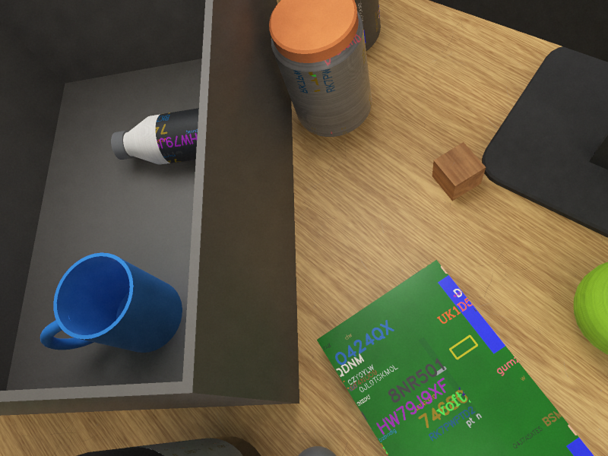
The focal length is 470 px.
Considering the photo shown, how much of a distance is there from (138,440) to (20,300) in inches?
7.91

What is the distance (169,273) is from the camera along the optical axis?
47.5 centimetres

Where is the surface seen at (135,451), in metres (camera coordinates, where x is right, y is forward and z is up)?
(-0.091, 0.255, -0.121)

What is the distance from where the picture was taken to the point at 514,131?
0.446 m

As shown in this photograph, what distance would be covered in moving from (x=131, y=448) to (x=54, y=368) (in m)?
0.251

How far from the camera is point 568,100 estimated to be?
0.447 m

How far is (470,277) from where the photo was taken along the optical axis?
41.6cm

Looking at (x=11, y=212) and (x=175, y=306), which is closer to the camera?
(x=175, y=306)

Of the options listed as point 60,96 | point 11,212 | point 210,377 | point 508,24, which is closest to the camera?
point 210,377

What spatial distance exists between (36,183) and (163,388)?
0.423 m

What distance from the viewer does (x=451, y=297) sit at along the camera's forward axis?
389mm

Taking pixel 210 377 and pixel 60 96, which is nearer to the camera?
pixel 210 377

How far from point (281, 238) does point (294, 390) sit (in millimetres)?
128

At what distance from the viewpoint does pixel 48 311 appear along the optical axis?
1.604 ft

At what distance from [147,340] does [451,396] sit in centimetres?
26.0

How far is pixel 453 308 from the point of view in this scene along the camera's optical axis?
0.386 meters

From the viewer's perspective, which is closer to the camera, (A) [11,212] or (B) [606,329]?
(B) [606,329]

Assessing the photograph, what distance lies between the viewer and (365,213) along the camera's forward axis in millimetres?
459

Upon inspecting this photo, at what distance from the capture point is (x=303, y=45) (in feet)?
1.258

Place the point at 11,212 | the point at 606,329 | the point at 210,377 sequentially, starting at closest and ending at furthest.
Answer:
the point at 210,377
the point at 606,329
the point at 11,212

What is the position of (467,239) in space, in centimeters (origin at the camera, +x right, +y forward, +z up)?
(14.8, 42.9, -1.1)

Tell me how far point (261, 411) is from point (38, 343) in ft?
0.802

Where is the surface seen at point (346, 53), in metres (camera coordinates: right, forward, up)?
(0.035, 0.394, 0.145)
